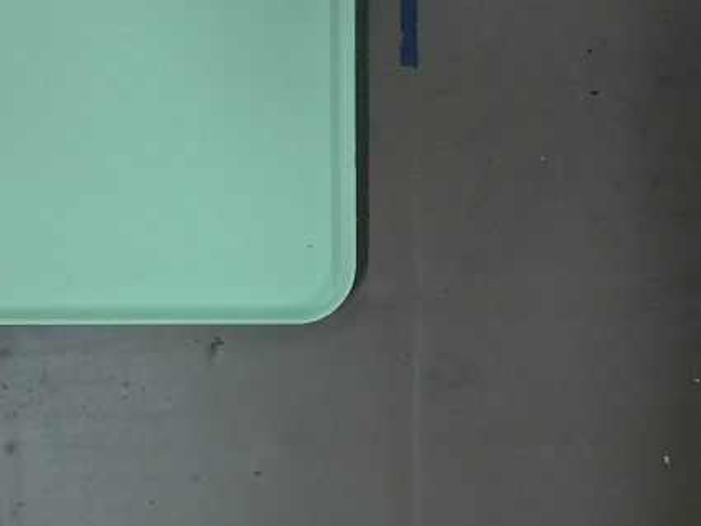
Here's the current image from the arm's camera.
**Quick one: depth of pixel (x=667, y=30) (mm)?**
The depth is 441 millimetres.

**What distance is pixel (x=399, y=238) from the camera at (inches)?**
Somewhere near 17.7 inches.

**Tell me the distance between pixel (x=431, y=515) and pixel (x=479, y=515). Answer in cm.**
Around 3.0 centimetres.

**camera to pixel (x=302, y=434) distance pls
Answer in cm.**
I'd estimate 45.8 centimetres.

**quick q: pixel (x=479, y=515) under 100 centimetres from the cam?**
Yes.

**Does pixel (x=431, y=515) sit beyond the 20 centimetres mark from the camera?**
Yes.

